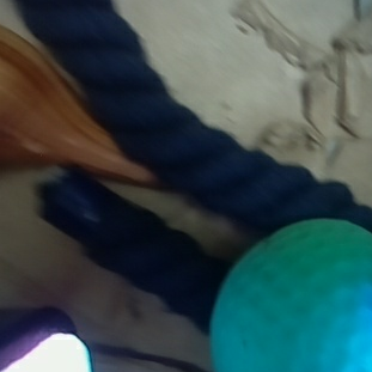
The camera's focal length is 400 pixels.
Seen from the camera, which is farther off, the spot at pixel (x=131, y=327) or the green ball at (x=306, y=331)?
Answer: The spot at pixel (x=131, y=327).
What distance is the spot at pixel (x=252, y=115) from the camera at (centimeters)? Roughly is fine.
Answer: 9cm.
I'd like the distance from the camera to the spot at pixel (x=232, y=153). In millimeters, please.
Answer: 86mm.
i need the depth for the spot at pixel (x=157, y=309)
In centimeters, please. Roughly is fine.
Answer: 10cm.
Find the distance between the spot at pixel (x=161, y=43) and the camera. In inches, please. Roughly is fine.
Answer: 4in.
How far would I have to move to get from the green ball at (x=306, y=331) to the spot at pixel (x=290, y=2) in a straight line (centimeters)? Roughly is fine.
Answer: 7cm.
